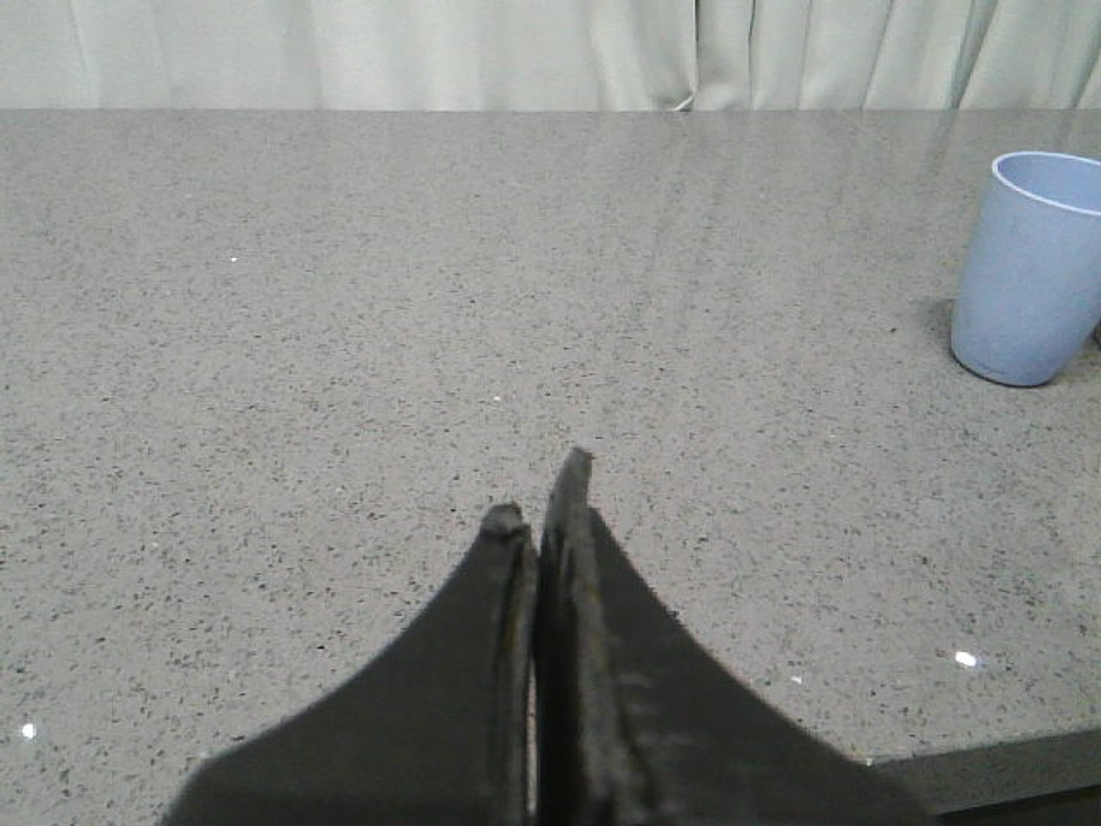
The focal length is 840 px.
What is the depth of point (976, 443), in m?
0.415
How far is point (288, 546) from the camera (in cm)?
33.8
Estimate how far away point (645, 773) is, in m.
0.061
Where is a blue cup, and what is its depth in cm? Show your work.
Location: (1026, 310)
Endpoints: (1009, 385), (1066, 156)
Apparent span = √((1066 − 1009)² + (385 − 156)²) = 236 px
Actual span ≈ 12.2 cm
Depth = focal length × actual span ÷ apparent span = 840 × 12.2 ÷ 236 = 43.4 cm
